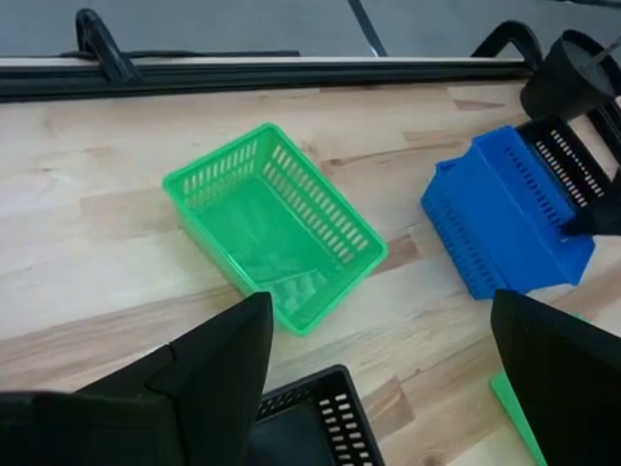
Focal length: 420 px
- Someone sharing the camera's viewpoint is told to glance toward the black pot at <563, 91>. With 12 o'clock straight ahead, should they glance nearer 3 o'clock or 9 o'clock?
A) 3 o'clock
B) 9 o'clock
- A) 3 o'clock
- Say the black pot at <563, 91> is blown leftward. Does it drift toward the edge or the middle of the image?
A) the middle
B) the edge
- A) the middle
